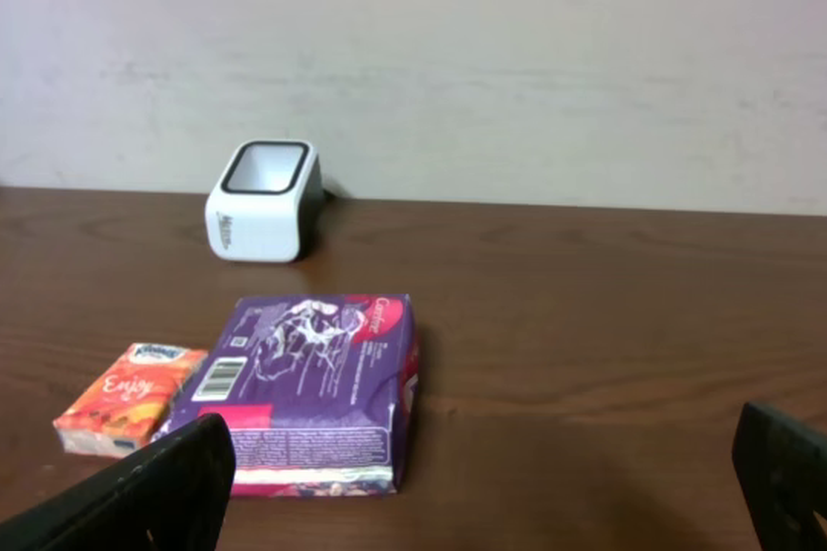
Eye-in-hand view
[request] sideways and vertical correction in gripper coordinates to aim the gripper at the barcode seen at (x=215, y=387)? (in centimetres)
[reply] 13.7 cm left, then 9.1 cm down
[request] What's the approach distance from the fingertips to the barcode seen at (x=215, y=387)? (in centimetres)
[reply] 13.8 cm
